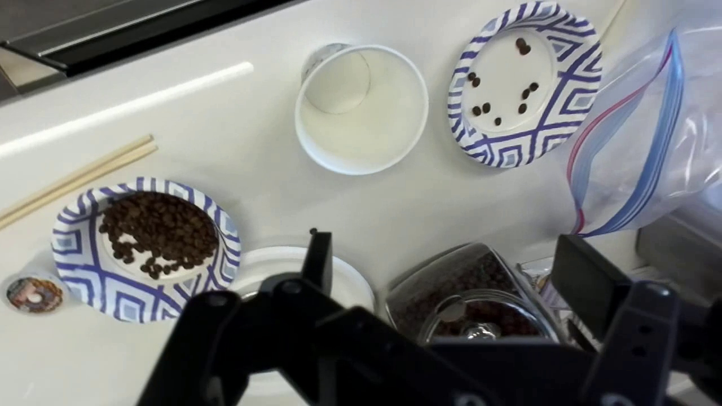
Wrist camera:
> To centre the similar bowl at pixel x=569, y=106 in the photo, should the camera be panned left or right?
right
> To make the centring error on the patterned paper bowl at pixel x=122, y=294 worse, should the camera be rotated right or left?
right
